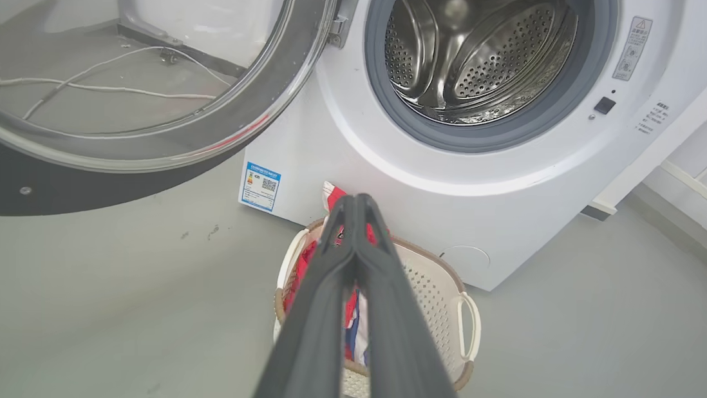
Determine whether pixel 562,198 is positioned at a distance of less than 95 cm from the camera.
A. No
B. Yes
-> B. Yes
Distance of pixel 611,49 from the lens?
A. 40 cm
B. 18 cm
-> A. 40 cm
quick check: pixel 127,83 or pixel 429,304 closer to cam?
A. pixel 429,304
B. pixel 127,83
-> B. pixel 127,83
